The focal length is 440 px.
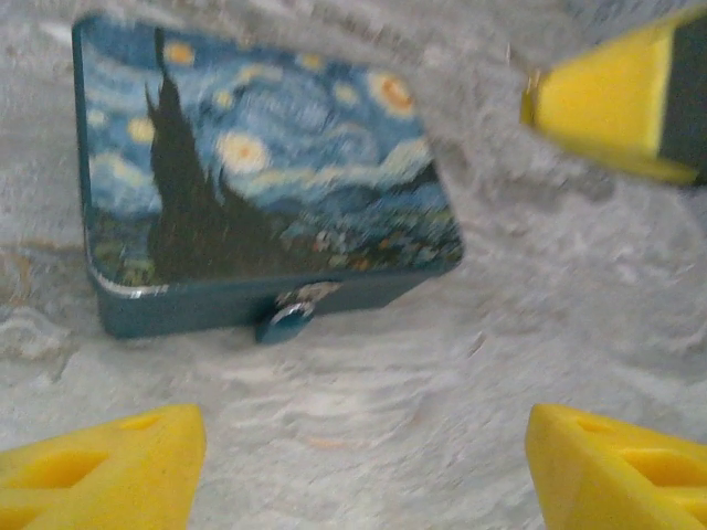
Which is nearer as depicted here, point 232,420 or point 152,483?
point 152,483

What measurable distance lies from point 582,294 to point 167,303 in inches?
14.12

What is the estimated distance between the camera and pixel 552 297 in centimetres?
37.1

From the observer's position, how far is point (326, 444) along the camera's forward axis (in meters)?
0.232

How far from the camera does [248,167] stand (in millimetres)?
188

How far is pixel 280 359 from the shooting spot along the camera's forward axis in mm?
239

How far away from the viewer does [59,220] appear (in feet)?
0.701

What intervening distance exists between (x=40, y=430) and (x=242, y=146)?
14.7 cm

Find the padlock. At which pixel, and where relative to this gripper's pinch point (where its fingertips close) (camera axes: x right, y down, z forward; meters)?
(285, 320), offset (-0.038, -0.008, 0.123)

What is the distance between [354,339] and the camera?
0.870 feet

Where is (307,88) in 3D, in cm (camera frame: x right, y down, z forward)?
(-2.6, -9.1, 22.3)

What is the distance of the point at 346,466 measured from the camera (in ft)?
0.763

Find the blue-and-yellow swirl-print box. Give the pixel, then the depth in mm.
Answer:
(265, 166), 192 mm

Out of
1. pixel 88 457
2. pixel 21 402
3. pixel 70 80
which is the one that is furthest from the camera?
pixel 70 80

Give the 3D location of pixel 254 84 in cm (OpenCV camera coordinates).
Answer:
(-5.0, -8.7, 20.7)

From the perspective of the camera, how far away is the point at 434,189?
0.784 feet

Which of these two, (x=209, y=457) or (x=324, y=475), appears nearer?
(x=209, y=457)

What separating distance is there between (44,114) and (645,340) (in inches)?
19.80

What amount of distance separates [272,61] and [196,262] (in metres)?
0.119
